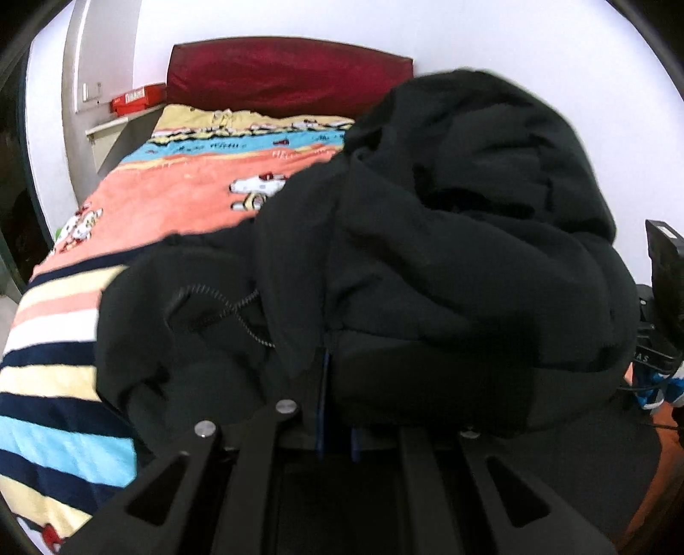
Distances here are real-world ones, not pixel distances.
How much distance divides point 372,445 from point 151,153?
110.0 centimetres

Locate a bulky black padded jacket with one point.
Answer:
(449, 239)

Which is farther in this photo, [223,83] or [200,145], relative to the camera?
[223,83]

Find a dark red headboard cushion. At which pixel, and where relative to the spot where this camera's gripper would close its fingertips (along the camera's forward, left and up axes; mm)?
(282, 81), offset (918, 292, 1127)

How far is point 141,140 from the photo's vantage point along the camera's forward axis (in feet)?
2.736

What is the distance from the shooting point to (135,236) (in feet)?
1.062

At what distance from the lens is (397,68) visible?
115.7cm

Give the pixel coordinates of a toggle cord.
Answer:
(236, 307)

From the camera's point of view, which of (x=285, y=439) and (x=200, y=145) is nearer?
(x=285, y=439)

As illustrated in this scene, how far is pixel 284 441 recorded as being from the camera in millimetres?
62

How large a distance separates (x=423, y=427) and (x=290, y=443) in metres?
0.038

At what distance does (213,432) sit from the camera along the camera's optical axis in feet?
0.197

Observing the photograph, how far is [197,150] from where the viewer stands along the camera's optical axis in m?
0.734

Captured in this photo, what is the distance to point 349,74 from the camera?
1.122 meters

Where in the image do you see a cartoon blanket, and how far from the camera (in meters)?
(180, 192), 0.447 meters

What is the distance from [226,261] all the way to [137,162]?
0.870 m

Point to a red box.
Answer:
(137, 98)

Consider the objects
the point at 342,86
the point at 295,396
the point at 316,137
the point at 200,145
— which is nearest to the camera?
the point at 295,396

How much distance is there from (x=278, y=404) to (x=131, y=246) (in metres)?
0.388

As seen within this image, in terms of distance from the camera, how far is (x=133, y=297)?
13.3cm

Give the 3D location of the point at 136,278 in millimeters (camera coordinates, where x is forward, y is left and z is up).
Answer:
(140, 138, 6)

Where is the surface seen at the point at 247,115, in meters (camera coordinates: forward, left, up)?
(1.055, 0.458, 0.871)
